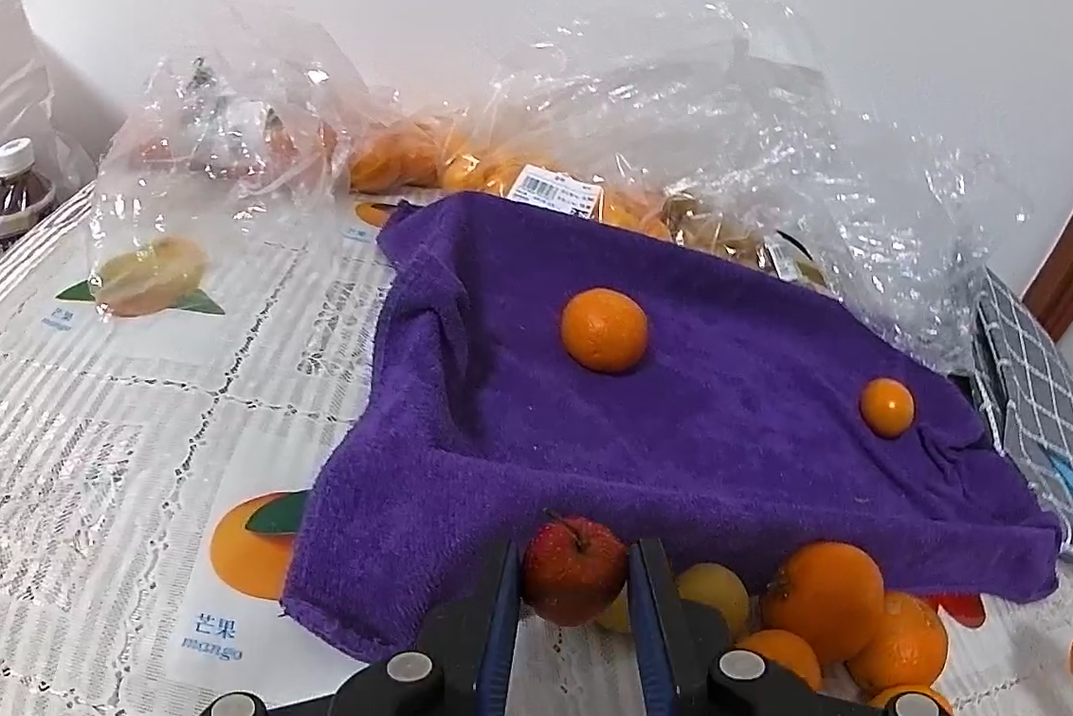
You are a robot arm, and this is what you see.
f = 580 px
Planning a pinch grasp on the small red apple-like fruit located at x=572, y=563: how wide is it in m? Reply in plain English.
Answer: Best guess: 0.020m.
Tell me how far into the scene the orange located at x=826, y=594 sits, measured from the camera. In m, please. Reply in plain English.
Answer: Depth: 0.163m.
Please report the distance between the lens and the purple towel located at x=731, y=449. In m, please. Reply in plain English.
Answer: Close to 0.252m.
